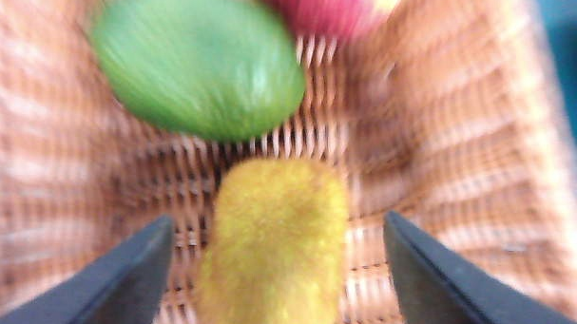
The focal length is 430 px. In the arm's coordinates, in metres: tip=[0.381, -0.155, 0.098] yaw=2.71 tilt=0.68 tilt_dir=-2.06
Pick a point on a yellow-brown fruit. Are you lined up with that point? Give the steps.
Yellow-brown fruit: pixel (271, 255)
Going straight down, the gripper lands at: (280, 231)
Error right in the picture ≈ -0.003 m
Error up in the picture ≈ -0.007 m
Picture right, in the arm's axes = (cos(yaw), sin(yaw)) = (cos(2.71), sin(2.71)) = (-0.908, 0.418)
Picture up, in the arm's axes = (-sin(yaw), cos(yaw)) = (-0.418, -0.908)
Move = error right * picture right + error up * picture up = -0.003 * (-0.908, 0.418) + (-0.007) * (-0.418, -0.908) = (0.006, 0.005) m
New position = tip + move = (0.381, -0.155) + (0.006, 0.005) = (0.387, -0.150) m
Distance to move = sqrt(0.006^2 + 0.005^2) = 0.008 m
Lined up (within 0.02 m)? 0.008 < 0.02, so yes
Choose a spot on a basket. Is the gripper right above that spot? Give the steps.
Basket: pixel (463, 161)
Going straight down, the gripper lands at: (280, 231)
Error right in the picture ≈ 0.073 m
Error up in the picture ≈ 0.029 m
Picture right, in the arm's axes = (cos(yaw), sin(yaw)) = (cos(2.71), sin(2.71)) = (-0.908, 0.418)
Picture up, in the arm's axes = (-sin(yaw), cos(yaw)) = (-0.418, -0.908)
Move = error right * picture right + error up * picture up = 0.073 * (-0.908, 0.418) + 0.029 * (-0.418, -0.908) = (-0.078, 0.004) m
New position = tip + move = (0.381, -0.155) + (-0.078, 0.004) = (0.303, -0.151) m
Distance to move = sqrt((-0.078)^2 + 0.004^2) = 0.078 m
Lined up (within 0.02 m)? 0.078 >= 0.02, so no
